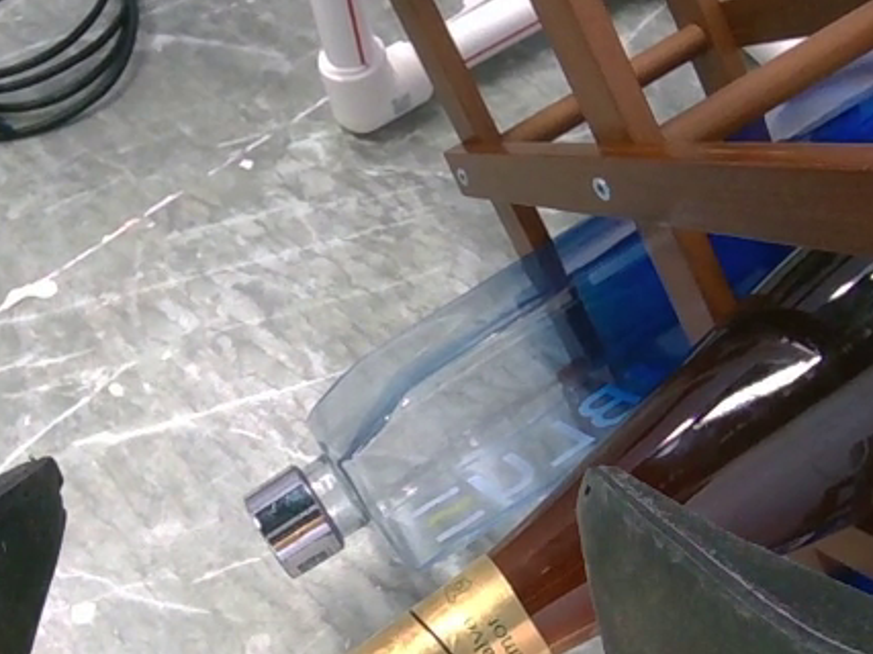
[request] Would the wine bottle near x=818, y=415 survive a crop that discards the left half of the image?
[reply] yes
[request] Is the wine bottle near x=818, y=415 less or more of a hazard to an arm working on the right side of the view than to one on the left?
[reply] more
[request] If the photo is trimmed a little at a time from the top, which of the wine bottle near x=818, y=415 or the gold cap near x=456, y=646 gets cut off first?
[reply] the wine bottle
